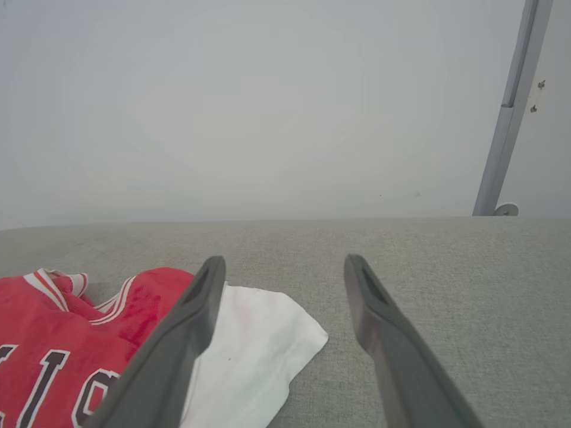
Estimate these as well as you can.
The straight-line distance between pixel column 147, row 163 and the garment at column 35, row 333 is 17 in.
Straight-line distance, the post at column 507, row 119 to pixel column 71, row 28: 29 in.
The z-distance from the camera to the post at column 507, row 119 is 19 in.
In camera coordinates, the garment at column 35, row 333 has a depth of 7 in.
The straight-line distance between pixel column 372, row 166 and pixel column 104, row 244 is 17 in.
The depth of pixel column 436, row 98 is 18 in.
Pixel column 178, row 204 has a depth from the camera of 24 in.
